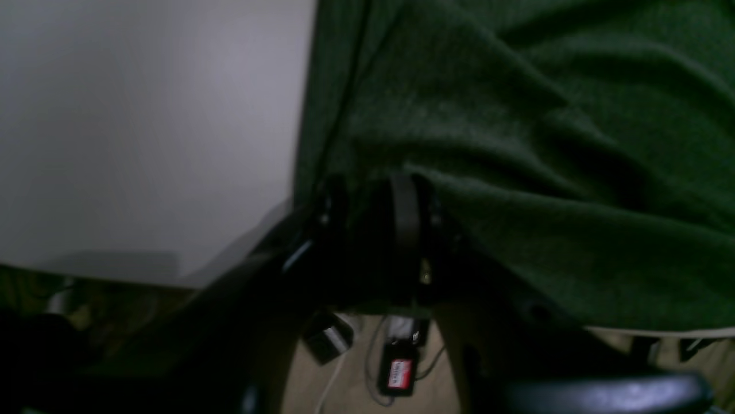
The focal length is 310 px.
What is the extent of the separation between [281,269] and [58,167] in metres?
0.082

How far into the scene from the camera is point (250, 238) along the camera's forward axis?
0.103m

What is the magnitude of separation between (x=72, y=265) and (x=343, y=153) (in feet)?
0.299

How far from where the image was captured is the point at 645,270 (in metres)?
0.138

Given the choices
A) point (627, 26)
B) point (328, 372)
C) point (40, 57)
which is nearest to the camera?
point (40, 57)

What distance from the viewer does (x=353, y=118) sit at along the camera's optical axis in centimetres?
10.7

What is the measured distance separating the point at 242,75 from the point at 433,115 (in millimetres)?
66

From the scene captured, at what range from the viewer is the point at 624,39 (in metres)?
0.129

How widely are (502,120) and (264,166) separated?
0.089 m

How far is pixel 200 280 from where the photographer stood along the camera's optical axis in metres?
0.101

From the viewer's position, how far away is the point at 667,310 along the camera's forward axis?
0.478ft

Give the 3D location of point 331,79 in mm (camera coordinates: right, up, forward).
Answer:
(-15, 45, 106)

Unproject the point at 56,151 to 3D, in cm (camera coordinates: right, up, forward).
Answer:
(-9.6, 1.8, 9.3)

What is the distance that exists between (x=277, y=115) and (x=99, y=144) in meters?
0.054

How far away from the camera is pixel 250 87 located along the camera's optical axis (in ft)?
0.333

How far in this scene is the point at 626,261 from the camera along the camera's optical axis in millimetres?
134

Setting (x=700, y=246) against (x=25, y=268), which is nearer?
(x=25, y=268)

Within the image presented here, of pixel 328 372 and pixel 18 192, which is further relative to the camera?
pixel 328 372

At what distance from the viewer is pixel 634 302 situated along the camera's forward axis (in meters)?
0.140

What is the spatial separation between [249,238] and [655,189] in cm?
16.9

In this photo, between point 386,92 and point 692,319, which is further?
point 692,319

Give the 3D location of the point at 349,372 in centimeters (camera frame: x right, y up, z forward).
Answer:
(-6.7, -44.3, 85.4)

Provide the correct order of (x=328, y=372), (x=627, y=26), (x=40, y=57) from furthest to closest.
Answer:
(x=328, y=372) > (x=627, y=26) > (x=40, y=57)
